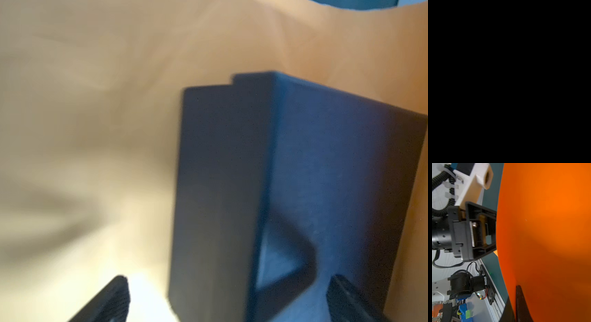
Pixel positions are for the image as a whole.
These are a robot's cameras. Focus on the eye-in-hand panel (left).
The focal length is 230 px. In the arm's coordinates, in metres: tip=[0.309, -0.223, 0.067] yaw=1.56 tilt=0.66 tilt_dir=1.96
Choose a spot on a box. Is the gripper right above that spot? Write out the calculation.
Box: pixel (293, 193)
Going straight down, the gripper lands at: (229, 292)
Gap right in the image ~ 0.017 m
Gap up in the image ~ 0.041 m
Image right, in the arm's axes = (cos(yaw), sin(yaw)) = (cos(1.56), sin(1.56)) = (0.011, 1.000)
Image up, in the arm's axes = (-sin(yaw), cos(yaw)) = (-1.000, 0.011)
Move = gap right * image right + gap up * image up = 0.017 * (0.011, 1.000) + 0.041 * (-1.000, 0.011) = (-0.041, 0.017) m
Target = tip + move = (0.309, -0.223) + (-0.041, 0.017) = (0.268, -0.206) m
Distance to move = sqrt((-0.041)**2 + 0.017**2) = 0.044 m
Lined up (within 0.02 m)? 0.044 >= 0.02, so no
